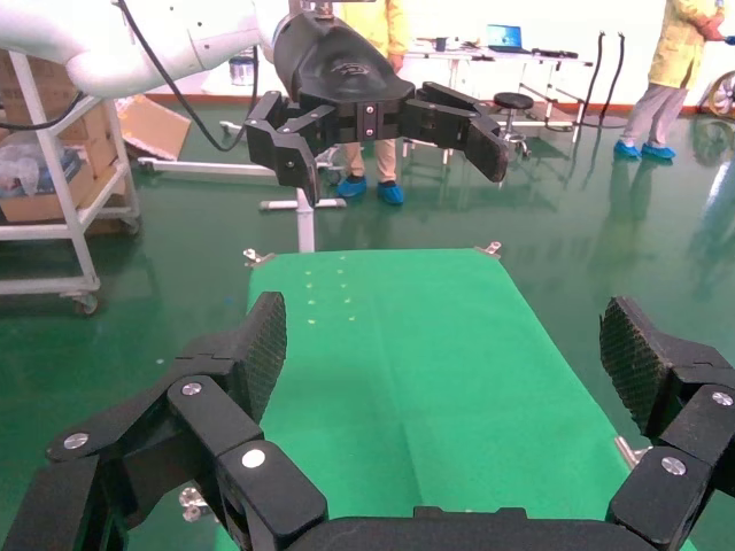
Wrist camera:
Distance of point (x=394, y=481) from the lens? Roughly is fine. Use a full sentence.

The photo places point (x=394, y=481) at a depth of 31 in.

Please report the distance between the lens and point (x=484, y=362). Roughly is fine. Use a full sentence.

In this image, the depth of point (x=484, y=362) is roughly 39 in.

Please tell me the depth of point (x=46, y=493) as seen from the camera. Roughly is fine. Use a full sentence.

The depth of point (x=46, y=493) is 3 in.

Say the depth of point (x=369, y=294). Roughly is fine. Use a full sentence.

From the viewpoint of this photo, point (x=369, y=294) is 48 in away.

